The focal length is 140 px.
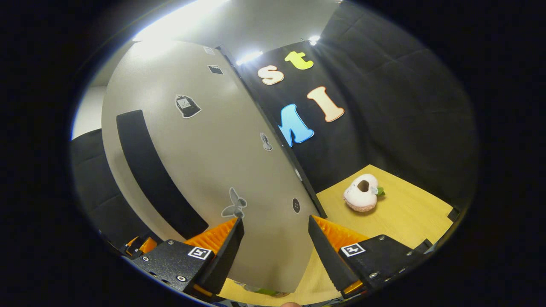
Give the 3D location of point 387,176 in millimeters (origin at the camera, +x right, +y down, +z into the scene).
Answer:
(604, 117, 528)

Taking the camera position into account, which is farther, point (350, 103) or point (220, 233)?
point (350, 103)

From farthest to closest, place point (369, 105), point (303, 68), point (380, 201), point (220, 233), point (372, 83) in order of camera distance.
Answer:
point (303, 68) → point (369, 105) → point (372, 83) → point (380, 201) → point (220, 233)

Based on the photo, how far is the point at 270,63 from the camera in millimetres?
884

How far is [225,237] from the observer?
9.4 centimetres

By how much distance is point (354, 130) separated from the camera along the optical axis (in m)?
0.840

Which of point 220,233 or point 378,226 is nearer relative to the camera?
point 220,233

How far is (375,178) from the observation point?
49.7 centimetres

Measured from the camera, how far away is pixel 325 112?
0.863 m

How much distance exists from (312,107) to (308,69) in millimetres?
395

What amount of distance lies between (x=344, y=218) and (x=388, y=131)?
708 mm

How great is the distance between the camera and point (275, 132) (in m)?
0.371

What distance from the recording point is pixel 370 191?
44.7 cm

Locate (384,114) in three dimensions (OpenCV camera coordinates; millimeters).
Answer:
(729, -312, 632)

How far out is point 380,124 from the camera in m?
0.707

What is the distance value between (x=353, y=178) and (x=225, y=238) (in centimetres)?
83.1

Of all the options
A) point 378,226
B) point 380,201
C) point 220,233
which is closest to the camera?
point 220,233

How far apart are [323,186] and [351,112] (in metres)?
0.650

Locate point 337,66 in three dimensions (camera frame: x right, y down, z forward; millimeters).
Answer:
(485, -776, 734)

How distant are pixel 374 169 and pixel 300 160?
0.501 meters

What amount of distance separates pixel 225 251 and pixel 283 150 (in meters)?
0.330

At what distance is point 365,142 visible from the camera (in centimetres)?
83.8

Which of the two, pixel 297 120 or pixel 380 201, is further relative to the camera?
pixel 297 120
